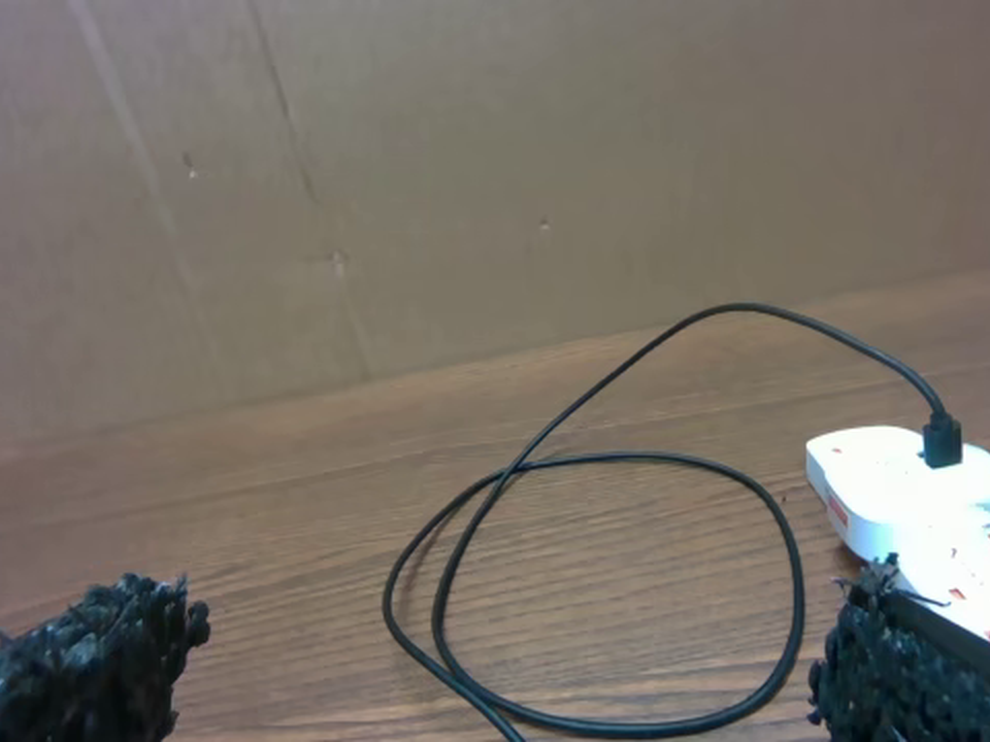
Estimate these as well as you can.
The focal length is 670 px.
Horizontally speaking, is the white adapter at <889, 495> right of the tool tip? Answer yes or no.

Yes

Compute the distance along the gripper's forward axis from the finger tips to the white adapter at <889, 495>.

Roughly 171 mm

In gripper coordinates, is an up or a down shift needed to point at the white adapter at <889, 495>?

Down

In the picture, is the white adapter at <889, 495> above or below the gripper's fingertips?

Above

